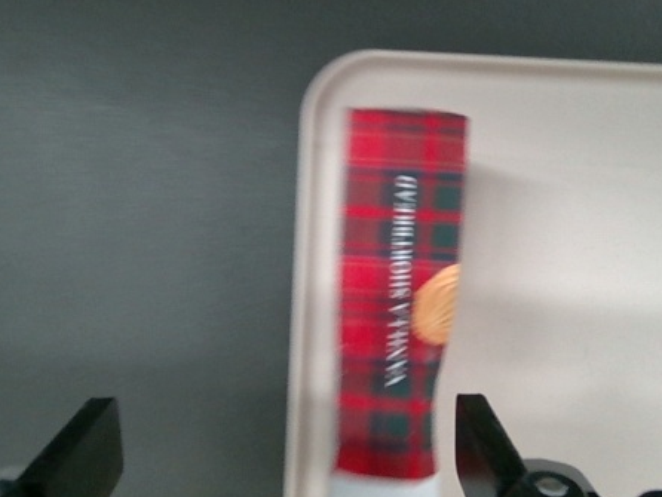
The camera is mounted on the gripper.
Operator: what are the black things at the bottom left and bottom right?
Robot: gripper fingers
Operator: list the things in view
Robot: shortbread pack, pale tray, dark grey surface, black gripper fingers
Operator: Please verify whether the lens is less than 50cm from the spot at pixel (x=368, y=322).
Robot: yes
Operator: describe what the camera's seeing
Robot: A red tartan pack of vanilla shortbread lies in a pale tray on a dark grey surface, with black gripper fingers at the bottom of the view.
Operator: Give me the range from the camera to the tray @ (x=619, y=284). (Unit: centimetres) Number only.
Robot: 29.6
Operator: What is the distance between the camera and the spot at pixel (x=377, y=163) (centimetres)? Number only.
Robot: 18.9
